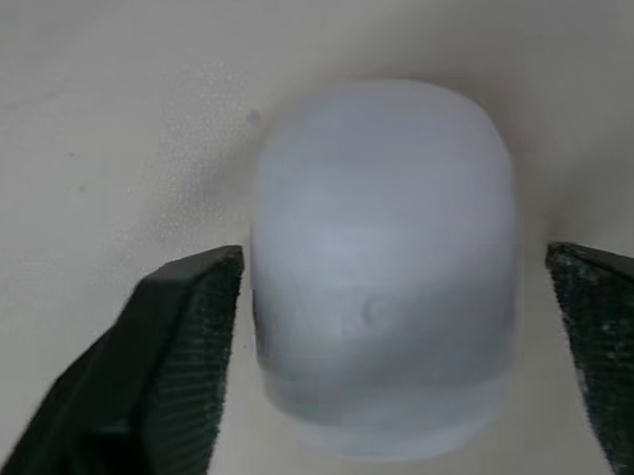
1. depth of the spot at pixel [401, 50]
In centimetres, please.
Estimated at 10.1 cm.
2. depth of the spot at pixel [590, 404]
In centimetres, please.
Estimated at 8.4 cm.
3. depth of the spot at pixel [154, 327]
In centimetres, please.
Estimated at 6.8 cm.
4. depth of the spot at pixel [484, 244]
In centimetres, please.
Estimated at 8.1 cm.
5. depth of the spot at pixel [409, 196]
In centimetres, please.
Estimated at 7.9 cm.
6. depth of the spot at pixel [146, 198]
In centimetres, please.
Estimated at 11.1 cm.
